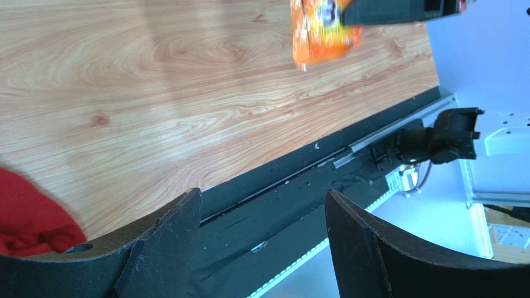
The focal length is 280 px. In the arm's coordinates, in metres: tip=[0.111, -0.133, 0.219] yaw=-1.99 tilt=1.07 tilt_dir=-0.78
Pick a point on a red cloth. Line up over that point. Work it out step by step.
Red cloth: pixel (29, 228)
Going straight down, the gripper lands at: (163, 187)
Offset right in the image ≈ -0.118 m
Offset up in the image ≈ -0.035 m
Image right, in the arm's axes = (cos(yaw), sin(yaw)) = (cos(-1.99), sin(-1.99)) = (-0.407, -0.913)
Image up, in the arm's axes = (-sin(yaw), cos(yaw)) = (0.913, -0.407)
Move = offset right · image right + offset up · image up = -0.118 · (-0.407, -0.913) + (-0.035) · (0.913, -0.407) = (0.016, 0.122) m
New position = tip + move = (0.111, -0.133) + (0.016, 0.122) = (0.127, -0.011) m
Distance to move = √(0.016² + 0.122²) = 0.123 m
Lined up to begin with (within 0.02 m)? 0.123 ≥ 0.02, so no
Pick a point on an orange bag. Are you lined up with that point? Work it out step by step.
Orange bag: pixel (323, 40)
Going straight down, the gripper lands at: (163, 187)
Offset right in the image ≈ 0.083 m
Offset up in the image ≈ 0.127 m
Image right, in the arm's axes = (cos(yaw), sin(yaw)) = (cos(-1.99), sin(-1.99)) = (-0.407, -0.913)
Image up, in the arm's axes = (-sin(yaw), cos(yaw)) = (0.913, -0.407)
Move = offset right · image right + offset up · image up = 0.083 · (-0.407, -0.913) + 0.127 · (0.913, -0.407) = (0.082, -0.127) m
New position = tip + move = (0.111, -0.133) + (0.082, -0.127) = (0.193, -0.260) m
Distance to move = √(0.082² + (-0.127)²) = 0.151 m
Lined up (within 0.02 m)? 0.151 ≥ 0.02, so no
